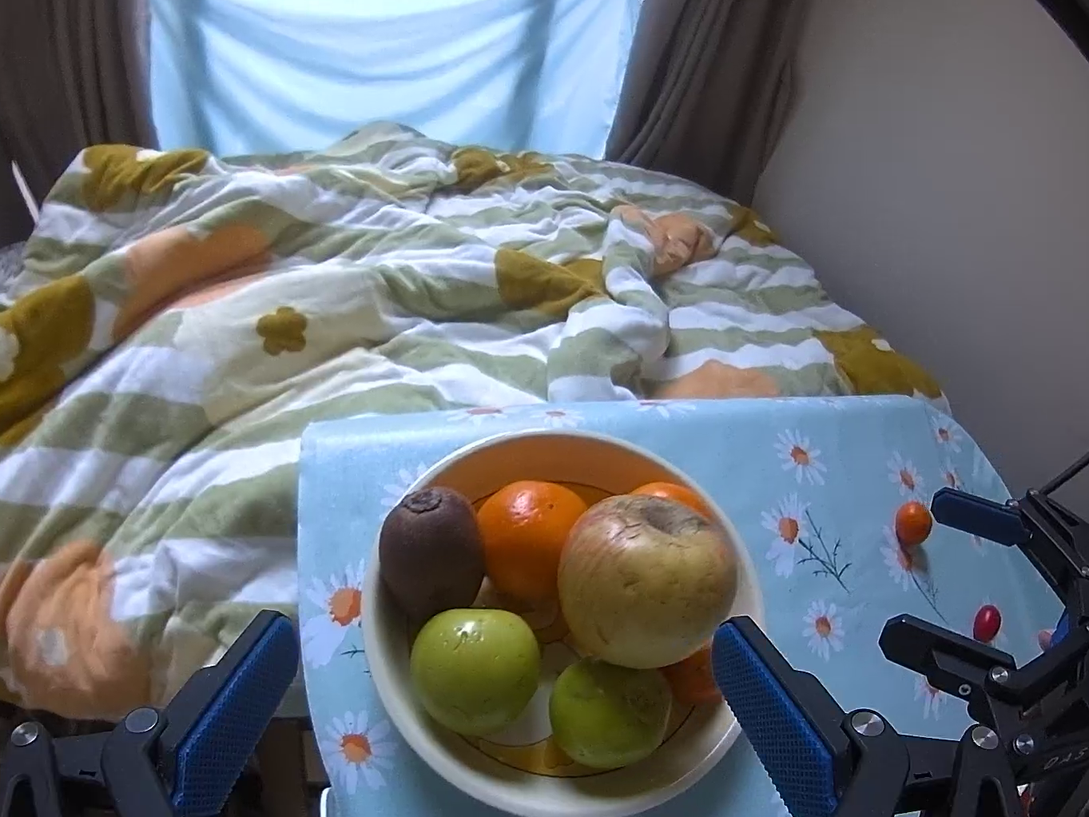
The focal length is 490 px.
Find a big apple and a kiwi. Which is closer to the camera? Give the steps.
Big apple: pixel (647, 579), depth ≈ 15.7 cm
Kiwi: pixel (431, 551), depth ≈ 20.0 cm
Comparison: 15.7 < 20.0
Closer: big apple
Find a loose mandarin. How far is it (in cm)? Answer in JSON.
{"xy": [912, 520], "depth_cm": 29.9}
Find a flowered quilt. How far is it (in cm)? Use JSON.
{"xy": [272, 331], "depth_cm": 54.1}
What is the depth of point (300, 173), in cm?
64.1
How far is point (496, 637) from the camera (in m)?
0.18
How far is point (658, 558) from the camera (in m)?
0.16
